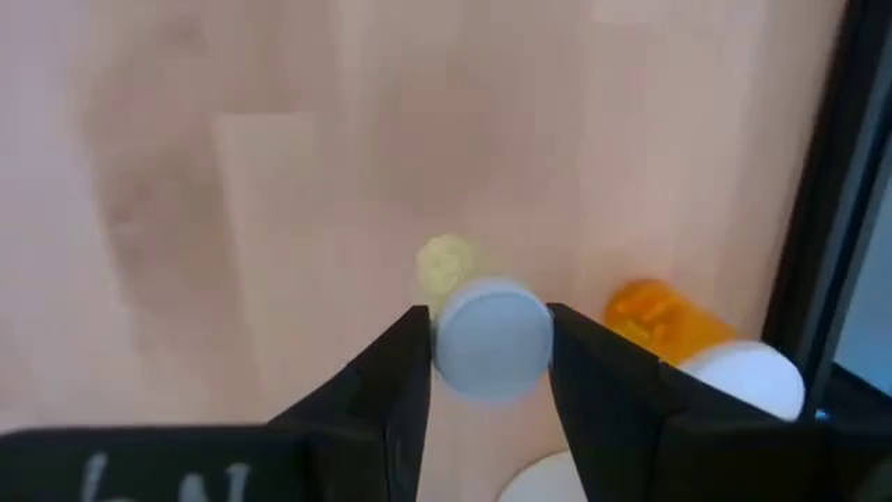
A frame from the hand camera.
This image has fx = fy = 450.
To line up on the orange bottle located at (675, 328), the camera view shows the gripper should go down.
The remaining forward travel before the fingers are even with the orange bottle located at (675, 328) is 2.1 inches.
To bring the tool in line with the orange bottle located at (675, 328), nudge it right.
